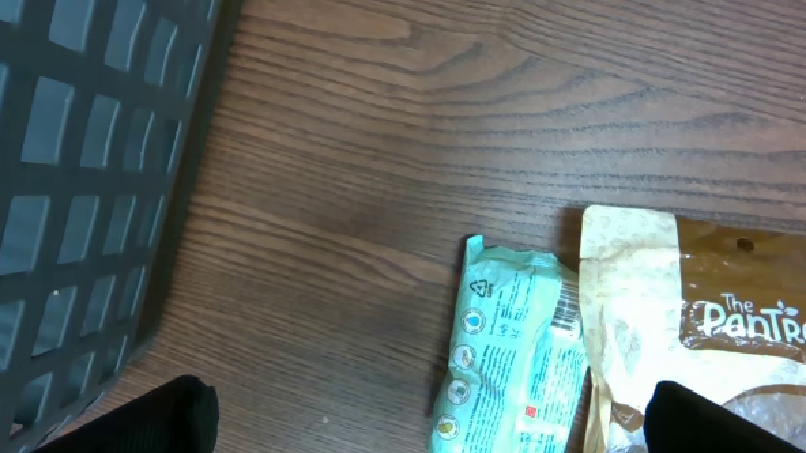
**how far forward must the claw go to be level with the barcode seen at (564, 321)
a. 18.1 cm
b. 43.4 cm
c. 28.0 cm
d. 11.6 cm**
d

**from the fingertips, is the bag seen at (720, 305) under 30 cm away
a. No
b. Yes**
b

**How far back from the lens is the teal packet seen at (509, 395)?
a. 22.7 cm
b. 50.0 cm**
a

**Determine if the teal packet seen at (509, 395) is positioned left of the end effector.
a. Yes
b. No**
b

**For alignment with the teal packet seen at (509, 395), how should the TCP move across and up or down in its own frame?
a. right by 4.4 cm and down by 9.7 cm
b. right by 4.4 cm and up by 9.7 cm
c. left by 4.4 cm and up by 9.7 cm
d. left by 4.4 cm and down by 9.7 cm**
a

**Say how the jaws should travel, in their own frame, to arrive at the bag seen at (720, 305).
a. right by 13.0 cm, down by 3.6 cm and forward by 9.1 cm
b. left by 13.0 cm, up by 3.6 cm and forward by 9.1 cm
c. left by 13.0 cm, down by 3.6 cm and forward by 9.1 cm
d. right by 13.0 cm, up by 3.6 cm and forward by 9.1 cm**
a

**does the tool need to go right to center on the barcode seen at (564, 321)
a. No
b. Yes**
b

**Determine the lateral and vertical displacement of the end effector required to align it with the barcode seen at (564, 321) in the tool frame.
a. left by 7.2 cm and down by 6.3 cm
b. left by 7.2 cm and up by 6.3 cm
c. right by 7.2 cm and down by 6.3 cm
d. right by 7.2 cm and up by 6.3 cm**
c

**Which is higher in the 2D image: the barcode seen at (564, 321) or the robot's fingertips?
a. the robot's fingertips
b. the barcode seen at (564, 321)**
b

